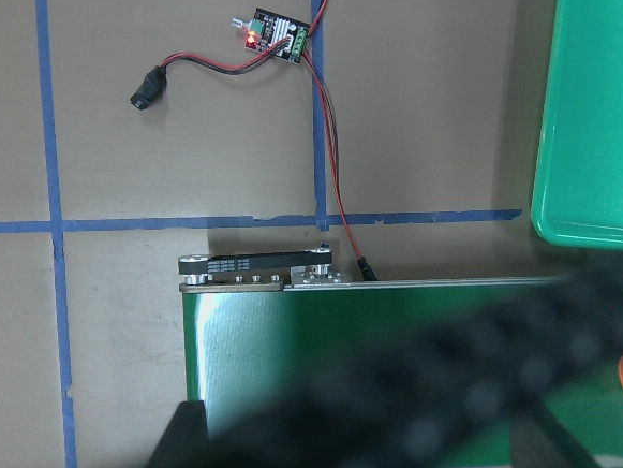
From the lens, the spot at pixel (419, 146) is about 45.2 centimeters away.
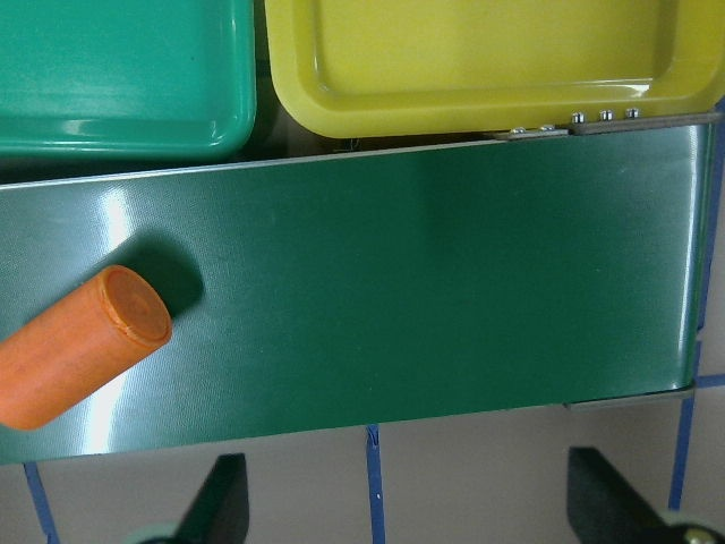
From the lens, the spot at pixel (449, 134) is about 29.5 centimeters away.
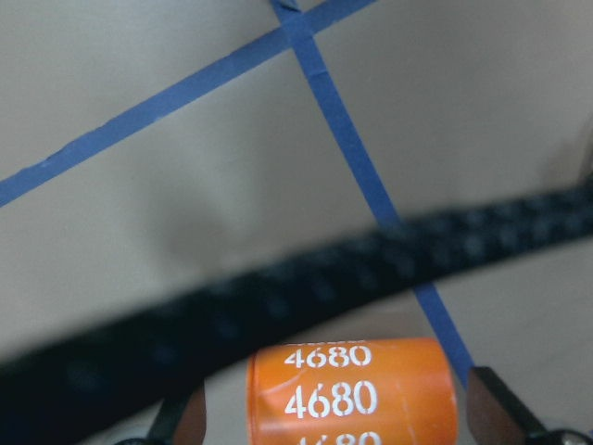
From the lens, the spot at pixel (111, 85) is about 19.0 centimeters away.
